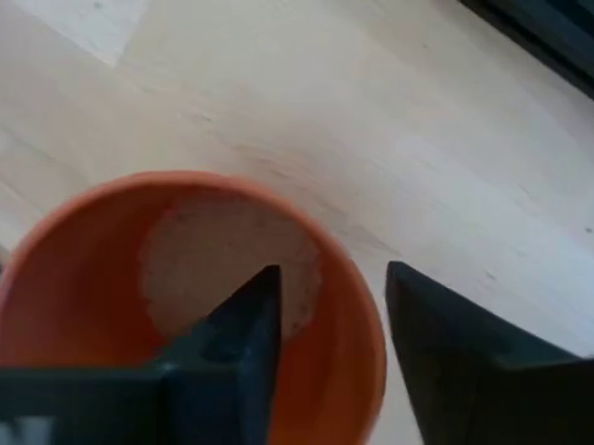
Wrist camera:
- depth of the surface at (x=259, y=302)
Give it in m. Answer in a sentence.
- Its depth is about 0.081 m.
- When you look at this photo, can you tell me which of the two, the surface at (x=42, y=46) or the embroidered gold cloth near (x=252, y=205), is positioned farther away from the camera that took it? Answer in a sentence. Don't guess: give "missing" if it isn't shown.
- missing
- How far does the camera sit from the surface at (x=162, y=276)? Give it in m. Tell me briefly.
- 0.170 m or so.
